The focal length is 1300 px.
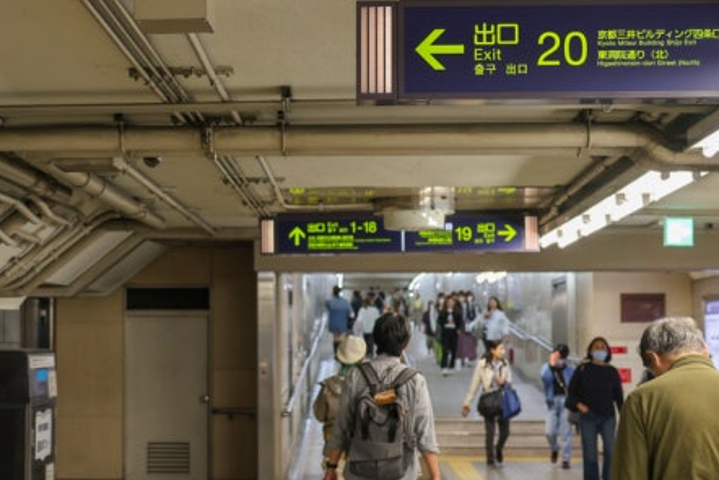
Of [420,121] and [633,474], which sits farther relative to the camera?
[420,121]

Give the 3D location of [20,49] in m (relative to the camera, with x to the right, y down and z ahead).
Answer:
(-1.51, -0.85, 5.66)

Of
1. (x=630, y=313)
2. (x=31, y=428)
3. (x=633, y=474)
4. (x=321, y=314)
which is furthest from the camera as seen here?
(x=321, y=314)

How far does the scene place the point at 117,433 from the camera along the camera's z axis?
1501cm

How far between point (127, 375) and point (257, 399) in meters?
1.83

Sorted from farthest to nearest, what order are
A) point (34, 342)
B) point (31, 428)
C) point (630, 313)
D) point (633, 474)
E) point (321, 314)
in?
point (321, 314) > point (630, 313) > point (34, 342) > point (31, 428) > point (633, 474)

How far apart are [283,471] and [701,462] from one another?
35.3ft

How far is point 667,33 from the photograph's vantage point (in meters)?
4.76

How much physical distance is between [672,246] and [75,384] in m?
6.84

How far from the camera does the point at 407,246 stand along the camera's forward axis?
12.0m

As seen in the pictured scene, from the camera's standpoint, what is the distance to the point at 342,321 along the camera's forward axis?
23.5 metres

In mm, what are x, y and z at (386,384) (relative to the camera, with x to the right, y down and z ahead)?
(141, 787, 7108)

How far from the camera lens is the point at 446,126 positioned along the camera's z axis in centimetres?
725

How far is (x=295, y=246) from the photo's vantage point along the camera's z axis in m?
12.0

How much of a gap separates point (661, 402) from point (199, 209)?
7.86 meters

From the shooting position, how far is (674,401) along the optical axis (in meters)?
4.43

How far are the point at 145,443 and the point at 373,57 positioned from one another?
1110 centimetres

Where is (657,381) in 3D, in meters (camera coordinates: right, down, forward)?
(0.99, 0.47, 4.49)

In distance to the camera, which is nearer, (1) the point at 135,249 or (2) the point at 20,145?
(2) the point at 20,145

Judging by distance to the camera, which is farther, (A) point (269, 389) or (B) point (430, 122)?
(A) point (269, 389)

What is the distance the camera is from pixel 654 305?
64.8ft

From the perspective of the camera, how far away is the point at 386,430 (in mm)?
7049

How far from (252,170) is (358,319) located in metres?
21.6
